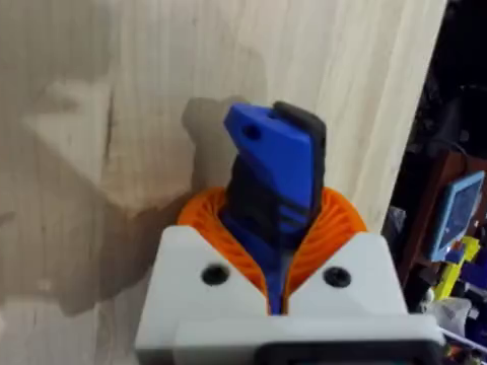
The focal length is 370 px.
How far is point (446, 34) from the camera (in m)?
2.77
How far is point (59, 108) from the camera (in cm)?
13.1
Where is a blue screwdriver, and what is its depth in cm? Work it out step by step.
Pixel: (268, 152)
Opposite edges: (226, 205), (319, 210)
Size in the image = √((319 - 226)² + (210 - 205)²) = 93 px
Actual size ≈ 4.3 cm
Depth = focal length · actual size / size in the image = 370 · 4.3 / 93 = 17.1 cm
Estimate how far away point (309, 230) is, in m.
0.17
